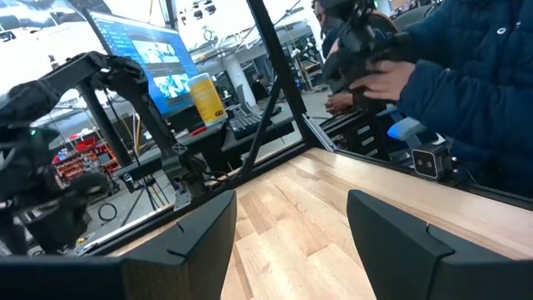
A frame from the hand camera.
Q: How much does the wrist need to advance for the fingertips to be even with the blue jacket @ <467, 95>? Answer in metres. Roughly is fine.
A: Around 0.29 m.
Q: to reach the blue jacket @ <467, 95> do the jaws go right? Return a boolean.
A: True
